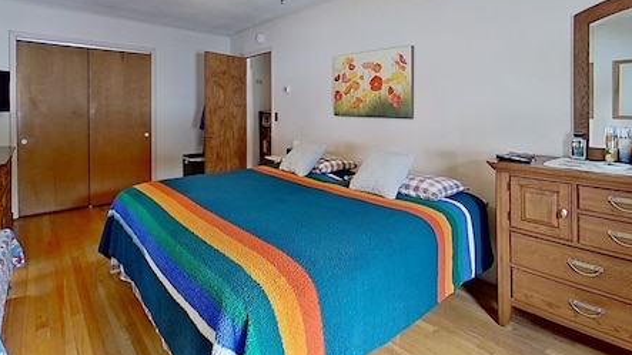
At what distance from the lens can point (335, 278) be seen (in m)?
1.49

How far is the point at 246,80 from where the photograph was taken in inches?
196

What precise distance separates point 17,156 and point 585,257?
521cm

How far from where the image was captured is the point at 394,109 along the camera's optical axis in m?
3.27

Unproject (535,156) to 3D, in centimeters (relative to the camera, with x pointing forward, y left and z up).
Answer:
(239, -138, 15)

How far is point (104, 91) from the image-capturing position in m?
4.37

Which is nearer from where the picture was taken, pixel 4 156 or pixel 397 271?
pixel 397 271

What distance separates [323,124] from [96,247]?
256 cm

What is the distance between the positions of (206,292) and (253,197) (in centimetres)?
112

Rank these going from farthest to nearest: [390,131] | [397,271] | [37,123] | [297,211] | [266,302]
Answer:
[37,123]
[390,131]
[297,211]
[397,271]
[266,302]

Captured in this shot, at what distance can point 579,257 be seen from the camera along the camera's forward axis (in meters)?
1.98

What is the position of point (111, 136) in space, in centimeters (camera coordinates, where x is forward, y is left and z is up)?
(452, 268, 55)

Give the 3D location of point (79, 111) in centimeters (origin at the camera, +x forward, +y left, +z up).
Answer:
(422, 294, 81)

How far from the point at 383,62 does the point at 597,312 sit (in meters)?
2.31

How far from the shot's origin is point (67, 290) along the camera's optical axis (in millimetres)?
2512

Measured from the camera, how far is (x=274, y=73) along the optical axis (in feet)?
14.9

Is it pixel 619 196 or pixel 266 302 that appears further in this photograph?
pixel 619 196

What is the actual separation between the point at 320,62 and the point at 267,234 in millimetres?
2665

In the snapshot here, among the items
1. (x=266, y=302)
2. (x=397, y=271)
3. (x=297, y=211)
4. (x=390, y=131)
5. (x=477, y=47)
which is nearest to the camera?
(x=266, y=302)

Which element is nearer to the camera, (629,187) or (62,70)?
(629,187)

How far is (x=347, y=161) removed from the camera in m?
3.44

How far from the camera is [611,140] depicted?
217 centimetres

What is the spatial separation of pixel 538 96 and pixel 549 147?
0.34 meters
